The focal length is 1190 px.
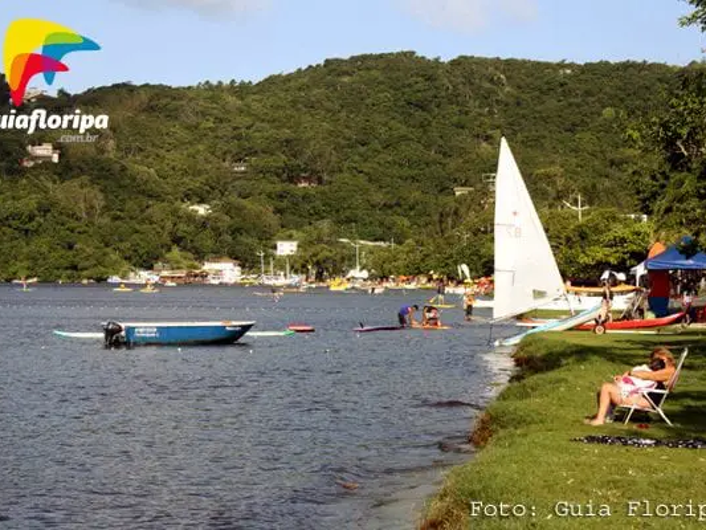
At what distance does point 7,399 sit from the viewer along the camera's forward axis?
3971 centimetres

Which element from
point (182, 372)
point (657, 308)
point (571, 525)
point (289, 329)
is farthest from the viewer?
point (289, 329)

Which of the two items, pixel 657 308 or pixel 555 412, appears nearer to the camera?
pixel 555 412

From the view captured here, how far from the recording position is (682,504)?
1428 centimetres

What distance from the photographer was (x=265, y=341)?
70185mm

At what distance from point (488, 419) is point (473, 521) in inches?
415

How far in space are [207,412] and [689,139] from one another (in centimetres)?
1580

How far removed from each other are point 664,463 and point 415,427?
13939mm

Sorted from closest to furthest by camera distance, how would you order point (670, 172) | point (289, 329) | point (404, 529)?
point (404, 529)
point (670, 172)
point (289, 329)

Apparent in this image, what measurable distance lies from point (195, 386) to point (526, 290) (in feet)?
55.1

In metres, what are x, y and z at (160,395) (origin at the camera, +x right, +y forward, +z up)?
(-6.49, 40.31, -4.41)

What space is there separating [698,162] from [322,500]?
1393 centimetres

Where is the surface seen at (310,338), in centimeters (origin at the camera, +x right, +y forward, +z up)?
(-263, 7387, -455)

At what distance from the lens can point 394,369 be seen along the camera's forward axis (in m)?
49.5

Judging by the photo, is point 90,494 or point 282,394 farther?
point 282,394

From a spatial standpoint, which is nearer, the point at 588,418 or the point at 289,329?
the point at 588,418

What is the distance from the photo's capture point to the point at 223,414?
3487 centimetres

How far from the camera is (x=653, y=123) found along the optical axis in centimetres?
3207

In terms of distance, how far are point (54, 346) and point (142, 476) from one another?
4558 cm

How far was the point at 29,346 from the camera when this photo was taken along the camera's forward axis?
6861cm

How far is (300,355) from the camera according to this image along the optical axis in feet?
195

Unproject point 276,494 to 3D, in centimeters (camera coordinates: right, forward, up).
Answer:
(-141, 2195, -423)

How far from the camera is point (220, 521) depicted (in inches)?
776
